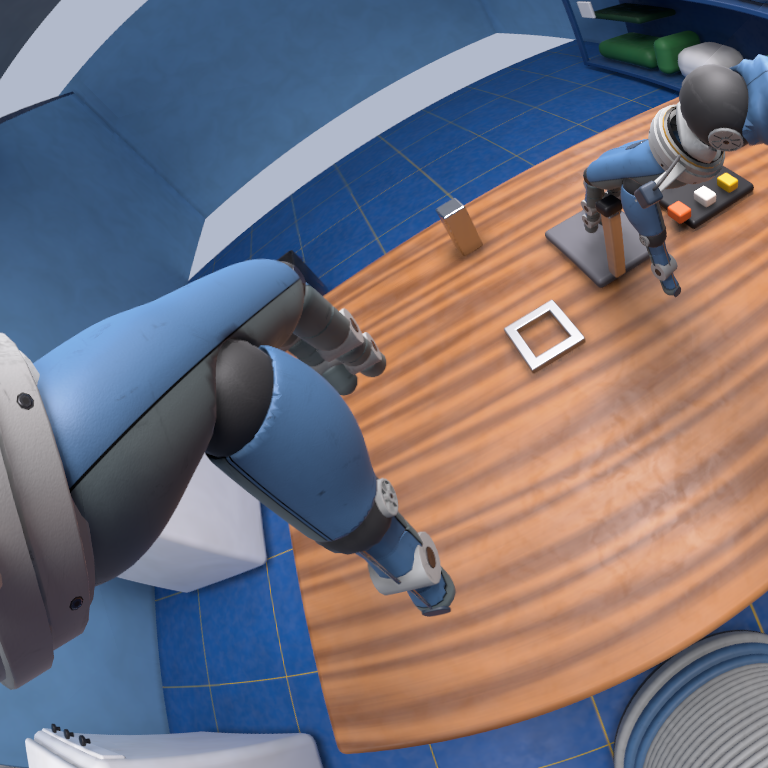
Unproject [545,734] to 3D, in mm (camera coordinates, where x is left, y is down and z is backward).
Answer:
(-485, 1052, -777)

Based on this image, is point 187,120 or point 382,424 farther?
point 187,120

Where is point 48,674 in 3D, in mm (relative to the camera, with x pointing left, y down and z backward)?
(1603, 1388, -1008)

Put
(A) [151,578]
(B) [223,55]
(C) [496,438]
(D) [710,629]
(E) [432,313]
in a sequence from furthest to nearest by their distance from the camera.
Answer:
(B) [223,55] → (A) [151,578] → (E) [432,313] → (C) [496,438] → (D) [710,629]

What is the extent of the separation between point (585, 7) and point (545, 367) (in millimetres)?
3354

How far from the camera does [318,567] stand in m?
0.59

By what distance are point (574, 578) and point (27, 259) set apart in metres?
3.58

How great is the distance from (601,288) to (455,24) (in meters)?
6.05

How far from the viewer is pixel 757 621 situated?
613 millimetres

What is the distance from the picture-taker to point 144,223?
375.1 centimetres

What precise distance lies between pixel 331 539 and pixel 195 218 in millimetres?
6142

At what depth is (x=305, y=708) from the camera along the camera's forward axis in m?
1.16

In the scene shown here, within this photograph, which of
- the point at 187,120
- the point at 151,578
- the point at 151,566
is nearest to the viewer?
the point at 151,566

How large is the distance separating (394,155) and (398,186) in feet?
2.02

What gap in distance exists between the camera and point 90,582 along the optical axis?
6.3cm

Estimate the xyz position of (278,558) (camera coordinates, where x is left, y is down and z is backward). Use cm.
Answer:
(47.1, 77.9, -159.8)

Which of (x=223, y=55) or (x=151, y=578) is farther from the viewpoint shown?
(x=223, y=55)

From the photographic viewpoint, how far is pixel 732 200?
479mm

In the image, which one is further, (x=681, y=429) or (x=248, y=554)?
(x=248, y=554)

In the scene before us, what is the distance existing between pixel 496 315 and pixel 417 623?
1.680ft

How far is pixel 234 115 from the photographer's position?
14.110 ft

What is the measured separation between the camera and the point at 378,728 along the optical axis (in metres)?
0.41

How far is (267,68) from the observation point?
392.9cm
